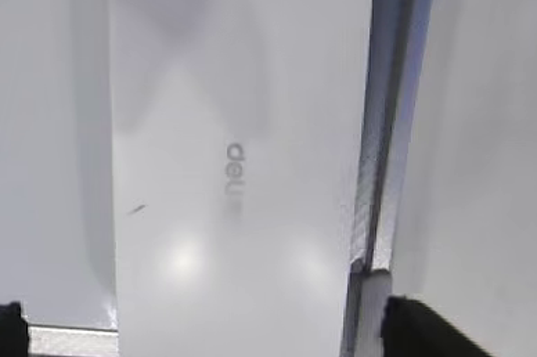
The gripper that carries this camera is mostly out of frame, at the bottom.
how far forward along the gripper's pointing direction is the white eraser at (231, 157) relative to the finger tips
I need it in inches. Roughly is fine. Digits only.
Answer:
2
